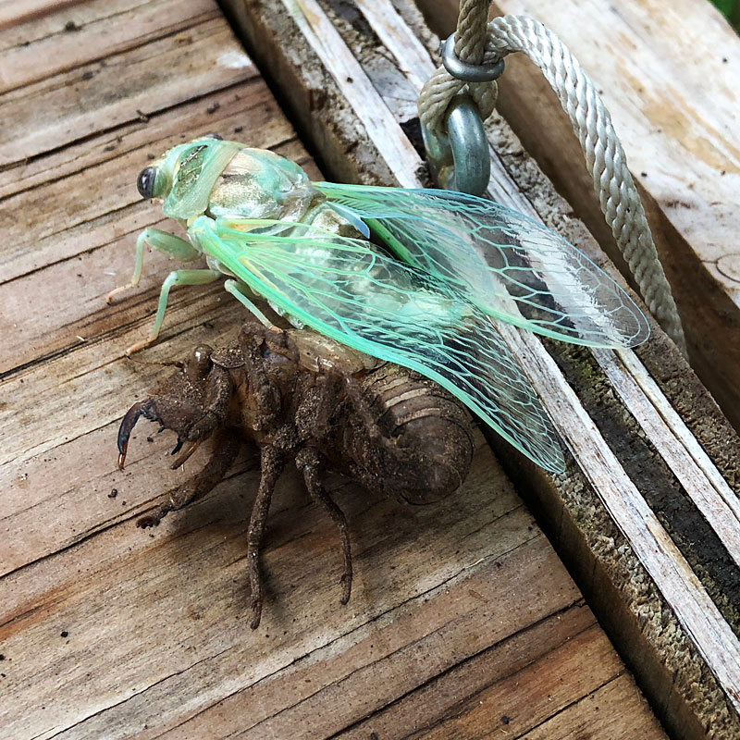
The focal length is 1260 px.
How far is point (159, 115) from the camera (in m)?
0.15
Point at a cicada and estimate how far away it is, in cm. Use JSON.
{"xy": [390, 284], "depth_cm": 12.9}
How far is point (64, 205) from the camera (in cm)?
14.3
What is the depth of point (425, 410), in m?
0.12
